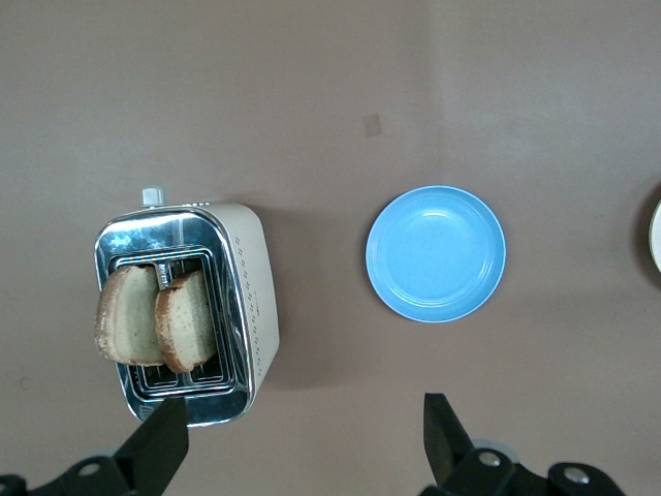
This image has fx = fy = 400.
If a hand at the photo's centre retreats from the toaster, does it go right or left? Right
If I crop the image to keep only what lies right of the gripper, will the toaster still be in the crop? No
